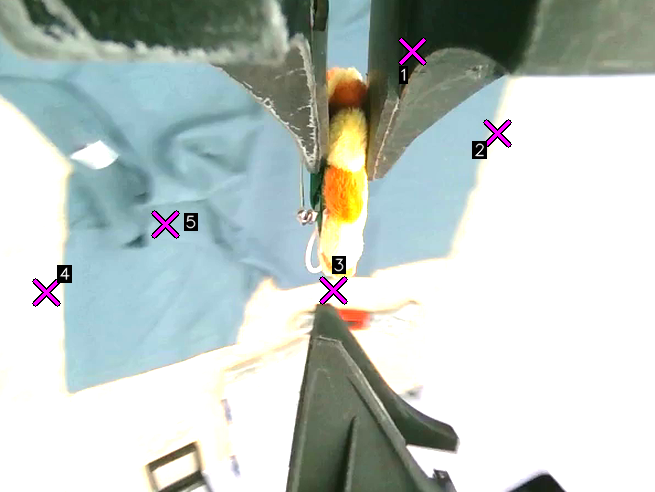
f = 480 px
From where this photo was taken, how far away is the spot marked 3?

0.65 m

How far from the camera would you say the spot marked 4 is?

0.43 m

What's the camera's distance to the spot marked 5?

0.46 m

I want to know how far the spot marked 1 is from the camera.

0.06 m

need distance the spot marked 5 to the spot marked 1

0.43 m

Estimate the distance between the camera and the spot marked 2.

0.69 m

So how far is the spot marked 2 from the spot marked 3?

0.33 m

